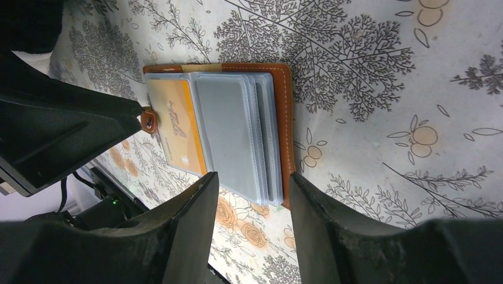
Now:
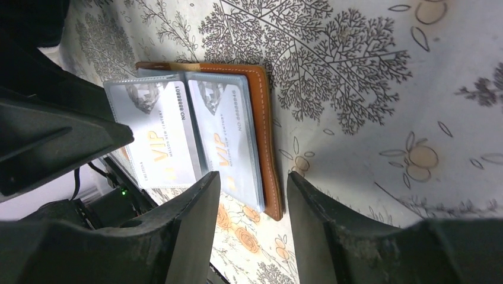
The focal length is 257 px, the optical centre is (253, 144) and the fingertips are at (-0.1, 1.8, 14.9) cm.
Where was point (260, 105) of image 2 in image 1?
[283, 100]
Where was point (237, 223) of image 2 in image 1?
[244, 219]
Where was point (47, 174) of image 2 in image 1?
[67, 168]
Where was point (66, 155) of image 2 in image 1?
[83, 147]
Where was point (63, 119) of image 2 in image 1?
[80, 115]
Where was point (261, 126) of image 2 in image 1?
[283, 120]
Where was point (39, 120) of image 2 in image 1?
[59, 118]
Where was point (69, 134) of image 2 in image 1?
[86, 128]
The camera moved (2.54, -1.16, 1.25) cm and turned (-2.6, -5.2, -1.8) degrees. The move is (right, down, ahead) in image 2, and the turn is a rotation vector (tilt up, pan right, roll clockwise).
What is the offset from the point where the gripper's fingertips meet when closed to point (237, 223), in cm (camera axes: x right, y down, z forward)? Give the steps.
Match in image 1: (244, 219)
Lens distortion: small
Without the rotation = (244, 219) rotated by (2.6, 5.2, 1.8) degrees = (265, 207)
Disparity in x = 265 - 237 = 28 px
Pixels from centre = 265 - 253 = 12 px
Depth = (focal length · move right - pixels from centre · move ahead) / disparity = (257 · 2.54 - 12 · 1.25) / 28 = (652.78 - 15) / 28 = 637.78 / 28 = 22.8 cm
Right of the camera = (x - centre x) · depth / focal length = (237 - 253) · 22.8 / 257 = -1.4 cm
Down from the camera = (y - centre y) · depth / focal length = (223 - 144) · 22.8 / 257 = 7.0 cm
Offset = (right, down, depth) - fingertips = (-1.4, 7.0, 22.8) - (-0.1, 1.8, 14.9) = (-1.3, 5.2, 7.9) cm
Between the fingers? no
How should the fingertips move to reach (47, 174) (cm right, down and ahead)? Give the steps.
Match in image 1: (67, 168)
Lens distortion: small
Without the rotation = (67, 168) rotated by (2.6, 5.2, 1.8) degrees = (100, 150)
Disparity in x = 100 - 47 = 53 px
Pixels from centre = 100 - 253 = -153 px
Depth = (focal length · move right - pixels from centre · move ahead) / disparity = (257 · 2.54 - (-153) · 1.25) / 53 = (652.78 - (-191.25)) / 53 = 844.03 / 53 = 15.9 cm
Right of the camera ≈ -12.9 cm
Down from the camera ≈ 1.9 cm
Offset = (right, down, depth) - fingertips = (-12.9, 1.9, 15.9) - (-0.1, 1.8, 14.9) = (-12.8, 0.1, 1.0) cm
Between the fingers? no
